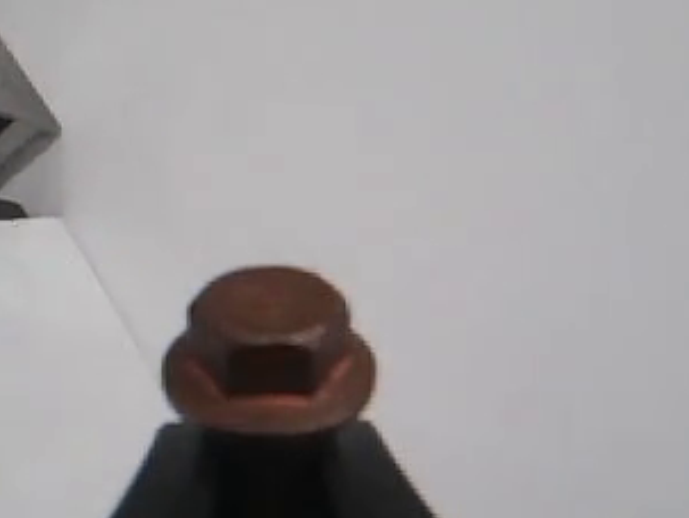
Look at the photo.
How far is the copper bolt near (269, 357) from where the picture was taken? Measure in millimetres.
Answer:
It's 100 millimetres away.
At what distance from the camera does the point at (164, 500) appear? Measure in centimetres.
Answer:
9.6 centimetres, roughly.
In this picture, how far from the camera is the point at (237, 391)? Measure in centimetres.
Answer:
It's roughly 10.1 centimetres from the lens.
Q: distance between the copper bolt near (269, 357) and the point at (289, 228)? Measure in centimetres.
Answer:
They're about 75.4 centimetres apart.
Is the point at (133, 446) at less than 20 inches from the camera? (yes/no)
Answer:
no
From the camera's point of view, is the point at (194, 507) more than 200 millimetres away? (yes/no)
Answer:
no
